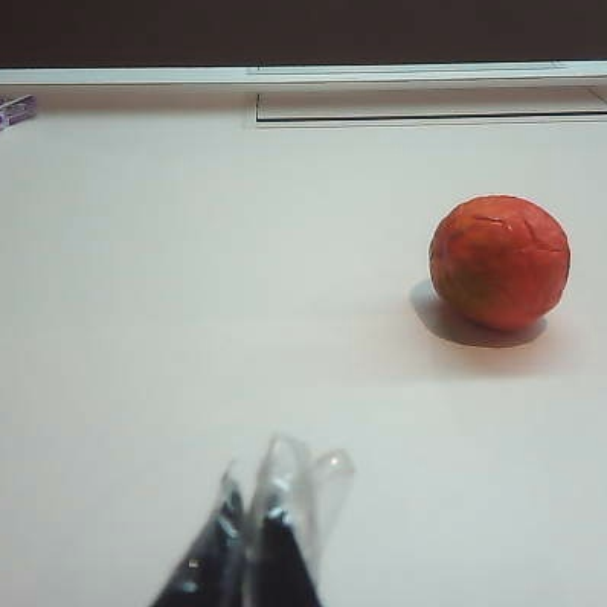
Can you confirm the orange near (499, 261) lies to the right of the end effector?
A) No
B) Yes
B)

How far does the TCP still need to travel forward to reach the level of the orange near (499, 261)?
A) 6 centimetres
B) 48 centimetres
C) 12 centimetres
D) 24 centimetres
D)

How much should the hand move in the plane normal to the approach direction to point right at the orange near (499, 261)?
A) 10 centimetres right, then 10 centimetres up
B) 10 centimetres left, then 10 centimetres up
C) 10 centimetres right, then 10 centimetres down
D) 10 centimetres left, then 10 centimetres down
C)

